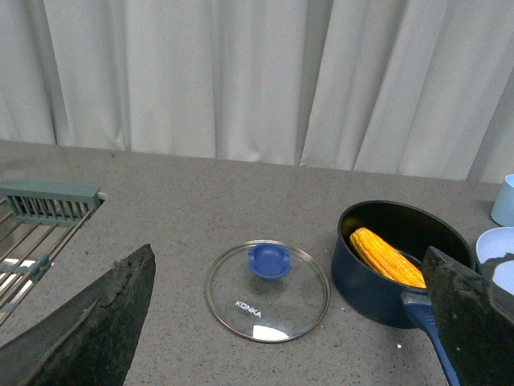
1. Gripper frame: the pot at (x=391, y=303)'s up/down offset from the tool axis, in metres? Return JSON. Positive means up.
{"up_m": -0.228}
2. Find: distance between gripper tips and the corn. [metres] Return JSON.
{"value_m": 0.363}
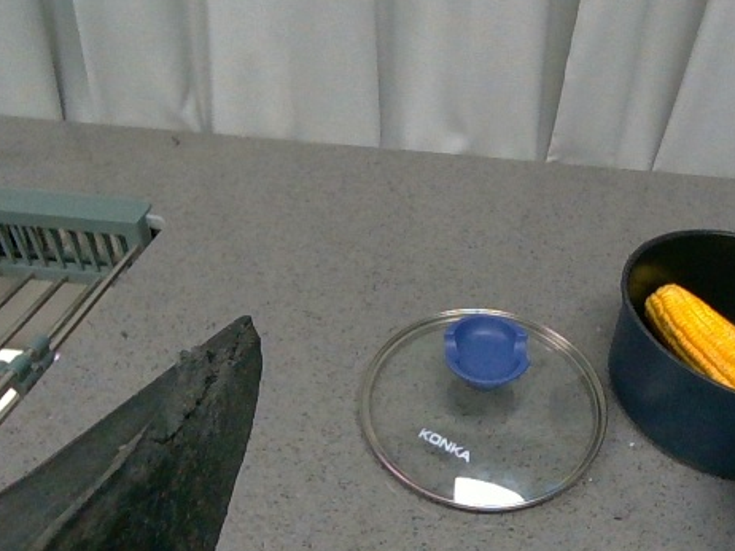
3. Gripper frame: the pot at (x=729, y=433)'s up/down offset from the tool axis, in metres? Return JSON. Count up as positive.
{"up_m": -0.228}
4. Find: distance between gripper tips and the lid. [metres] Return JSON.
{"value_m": 0.355}
